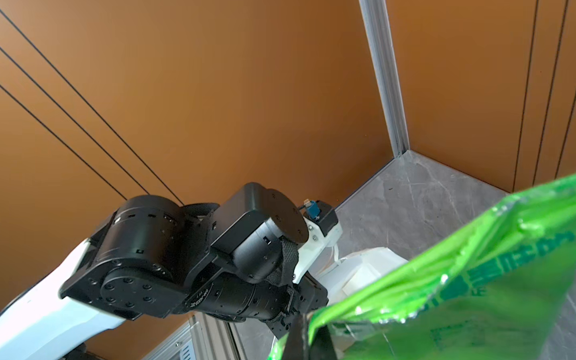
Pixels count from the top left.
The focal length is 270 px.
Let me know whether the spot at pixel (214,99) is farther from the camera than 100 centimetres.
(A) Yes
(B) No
(B) No
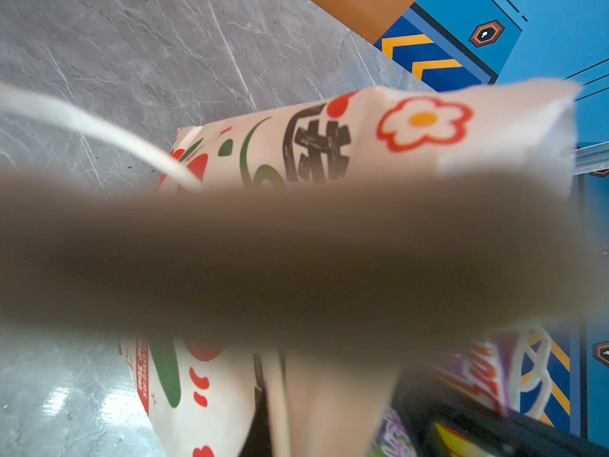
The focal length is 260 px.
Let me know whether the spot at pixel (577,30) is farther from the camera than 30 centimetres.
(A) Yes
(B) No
(A) Yes
